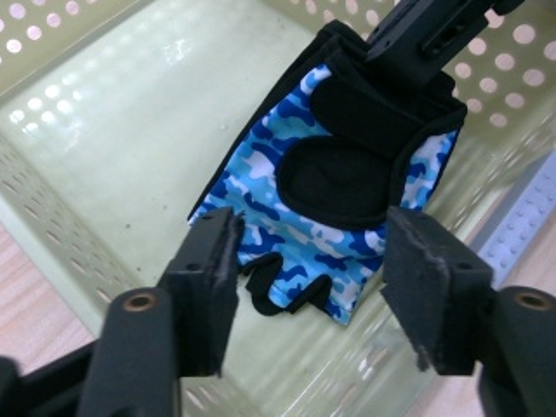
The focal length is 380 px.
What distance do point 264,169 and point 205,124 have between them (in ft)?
0.283

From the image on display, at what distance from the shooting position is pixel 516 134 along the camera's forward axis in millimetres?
199

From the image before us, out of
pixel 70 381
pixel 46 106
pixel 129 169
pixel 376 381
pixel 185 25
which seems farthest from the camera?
pixel 185 25

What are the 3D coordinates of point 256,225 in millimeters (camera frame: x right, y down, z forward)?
(-10, 8, 184)

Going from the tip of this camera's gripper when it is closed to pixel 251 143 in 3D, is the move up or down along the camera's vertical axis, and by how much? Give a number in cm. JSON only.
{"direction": "up", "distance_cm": 3.6}

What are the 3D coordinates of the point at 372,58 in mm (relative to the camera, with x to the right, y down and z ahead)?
(36, -57, 142)

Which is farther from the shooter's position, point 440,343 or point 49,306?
point 49,306

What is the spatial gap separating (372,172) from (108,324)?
12.5cm

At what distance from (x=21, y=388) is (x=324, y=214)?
5.07 inches

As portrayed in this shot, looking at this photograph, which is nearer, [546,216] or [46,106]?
[546,216]

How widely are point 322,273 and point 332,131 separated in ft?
0.222

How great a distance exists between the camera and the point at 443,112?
153 millimetres

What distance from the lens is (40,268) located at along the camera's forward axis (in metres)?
0.120

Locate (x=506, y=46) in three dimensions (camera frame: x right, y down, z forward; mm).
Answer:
(109, -78, 177)

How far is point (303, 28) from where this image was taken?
0.265m

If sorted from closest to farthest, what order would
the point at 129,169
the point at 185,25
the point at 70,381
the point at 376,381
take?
1. the point at 70,381
2. the point at 376,381
3. the point at 129,169
4. the point at 185,25

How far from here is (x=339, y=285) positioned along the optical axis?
17.9 centimetres

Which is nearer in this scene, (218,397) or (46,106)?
(218,397)

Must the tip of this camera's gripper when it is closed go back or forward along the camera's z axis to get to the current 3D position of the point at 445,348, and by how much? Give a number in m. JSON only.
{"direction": "back", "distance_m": 0.041}

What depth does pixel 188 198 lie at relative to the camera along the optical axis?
0.218m

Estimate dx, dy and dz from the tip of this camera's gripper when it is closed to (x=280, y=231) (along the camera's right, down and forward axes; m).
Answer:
(-0.009, 0.004, 0.067)

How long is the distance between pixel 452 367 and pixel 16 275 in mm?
218

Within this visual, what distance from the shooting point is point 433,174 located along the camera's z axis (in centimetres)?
15.9

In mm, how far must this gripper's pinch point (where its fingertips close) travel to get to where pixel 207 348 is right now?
51

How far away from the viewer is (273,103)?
0.514 feet

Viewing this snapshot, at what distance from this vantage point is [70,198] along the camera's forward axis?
0.221 m

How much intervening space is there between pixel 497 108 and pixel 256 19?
0.566 ft
